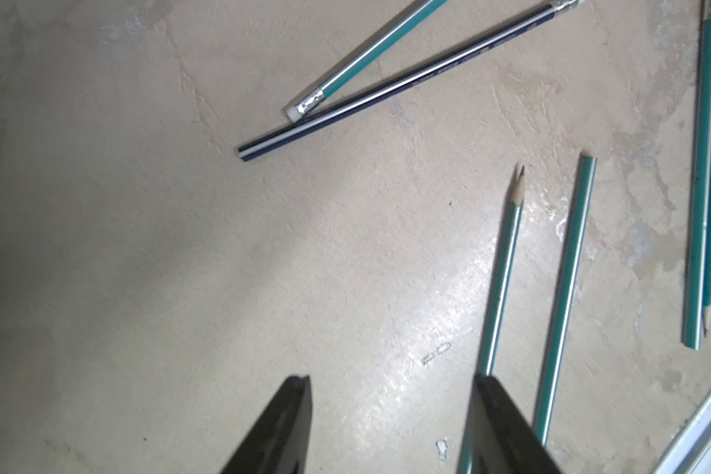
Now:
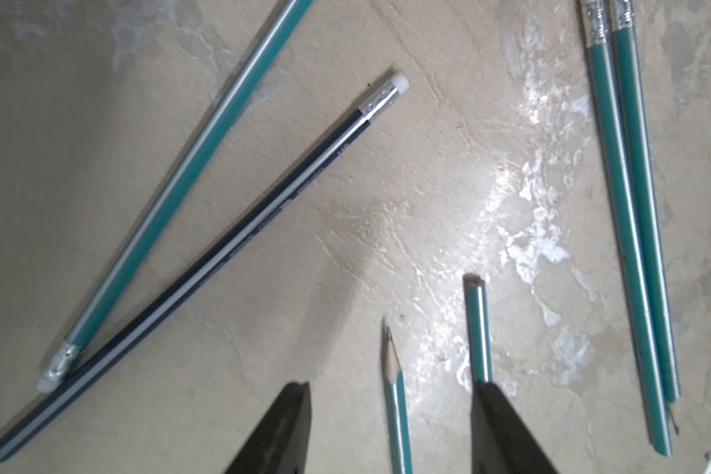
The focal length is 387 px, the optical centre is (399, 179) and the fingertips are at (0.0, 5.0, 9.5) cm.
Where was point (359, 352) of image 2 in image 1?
[495, 180]
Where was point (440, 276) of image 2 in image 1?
[564, 146]
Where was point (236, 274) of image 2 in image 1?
[431, 90]
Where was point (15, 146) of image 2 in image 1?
out of view
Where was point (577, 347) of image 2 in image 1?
[646, 240]
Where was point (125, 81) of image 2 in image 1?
out of view
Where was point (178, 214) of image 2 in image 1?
[409, 35]
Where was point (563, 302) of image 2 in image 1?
[644, 200]
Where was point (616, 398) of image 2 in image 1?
[664, 293]
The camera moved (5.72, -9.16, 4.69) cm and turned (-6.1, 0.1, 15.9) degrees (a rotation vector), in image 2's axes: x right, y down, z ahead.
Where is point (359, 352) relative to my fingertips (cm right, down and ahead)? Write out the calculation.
In image 1: (495, 180)
Lens distortion: small
Without the rotation = (495, 180) rotated by (6.1, -0.1, -15.9) degrees = (486, 113)
Disparity in y = 113 - 352 = -239 px
Pixels from centre = 113 - 179 = -66 px
Depth = (focal length × move down - pixels from centre × move ahead) / disparity = (387 × (-9.16) - (-66) × 4.69) / (-239) = (-3544.92 - (-309.54)) / (-239) = -3235.38 / (-239) = 13.5 cm
Right of the camera ≈ -1.4 cm
Down from the camera ≈ 5.7 cm
From the fingertips = (right, down, depth) - fingertips = (-1.4, 5.7, 13.5) - (0.0, 5.0, 9.5) = (-1.4, 0.7, 4.0) cm
Would closing now pinch that exact spot? no
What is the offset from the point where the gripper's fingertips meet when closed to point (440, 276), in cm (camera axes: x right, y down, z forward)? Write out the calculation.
In image 1: (564, 146)
Lens distortion: small
Without the rotation = (564, 146) rotated by (6.1, -0.1, -15.9) degrees = (545, 59)
Disparity in y = 59 - 276 = -217 px
Pixels from centre = 59 - 179 = -120 px
Depth = (focal length × move down - pixels from centre × move ahead) / disparity = (387 × (-9.16) - (-120) × 4.69) / (-217) = (-3544.92 - (-562.8)) / (-217) = -2982.12 / (-217) = 13.7 cm
Right of the camera ≈ 1.5 cm
Down from the camera ≈ 3.2 cm
From the fingertips = (right, down, depth) - fingertips = (1.5, 3.2, 13.7) - (0.0, 5.0, 9.5) = (1.5, -1.8, 4.2) cm
Would closing now pinch that exact spot? no
